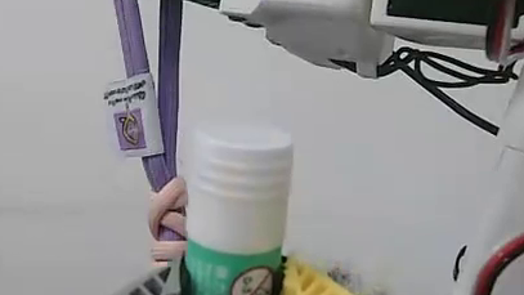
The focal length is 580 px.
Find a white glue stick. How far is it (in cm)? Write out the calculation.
Position in the image: (240, 250)
Edges: (188, 271), (273, 277)
Apparent size = sqrt((273 - 188)**2 + (277 - 271)**2) = 85 px
Real size ~ 1.6 cm
Depth = focal length * real size / apparent size = 580 * 1.6 / 85 = 10.9 cm
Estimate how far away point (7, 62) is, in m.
0.936
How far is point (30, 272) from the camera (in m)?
0.933
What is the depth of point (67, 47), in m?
0.897
